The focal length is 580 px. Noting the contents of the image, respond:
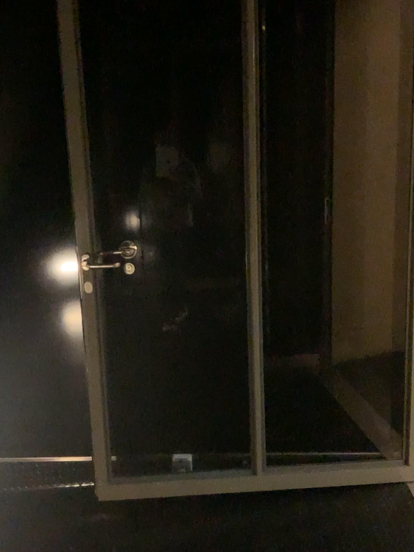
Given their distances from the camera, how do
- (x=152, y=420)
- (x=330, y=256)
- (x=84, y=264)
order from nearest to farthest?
(x=84, y=264) → (x=330, y=256) → (x=152, y=420)

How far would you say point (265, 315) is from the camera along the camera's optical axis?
2486 millimetres

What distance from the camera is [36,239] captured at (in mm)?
2479

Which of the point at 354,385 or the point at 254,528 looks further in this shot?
the point at 354,385

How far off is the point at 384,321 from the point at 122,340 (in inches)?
45.1

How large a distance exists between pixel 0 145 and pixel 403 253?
68.1 inches

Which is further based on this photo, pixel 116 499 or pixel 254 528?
pixel 116 499

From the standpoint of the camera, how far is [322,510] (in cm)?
237

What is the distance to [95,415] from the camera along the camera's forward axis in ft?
7.95

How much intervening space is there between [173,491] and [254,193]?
1.31m

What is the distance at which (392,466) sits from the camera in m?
2.58

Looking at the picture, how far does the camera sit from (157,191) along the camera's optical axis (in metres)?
2.40

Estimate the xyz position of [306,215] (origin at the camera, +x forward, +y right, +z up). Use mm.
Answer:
(2408, 415, 253)

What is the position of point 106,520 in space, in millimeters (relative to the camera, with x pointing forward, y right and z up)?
(2439, -420, -1019)

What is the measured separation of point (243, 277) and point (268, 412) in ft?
2.28

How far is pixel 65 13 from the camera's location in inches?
82.8

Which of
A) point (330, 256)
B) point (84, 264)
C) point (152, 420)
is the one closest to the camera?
point (84, 264)

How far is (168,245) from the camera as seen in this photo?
97.2 inches

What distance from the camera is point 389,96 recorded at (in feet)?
7.37

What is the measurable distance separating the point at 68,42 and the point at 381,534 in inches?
86.0

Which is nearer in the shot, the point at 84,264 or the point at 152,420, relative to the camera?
the point at 84,264

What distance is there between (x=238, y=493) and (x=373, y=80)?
5.93 feet

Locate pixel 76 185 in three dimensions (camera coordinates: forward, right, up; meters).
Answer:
(2.21, -0.50, 0.35)
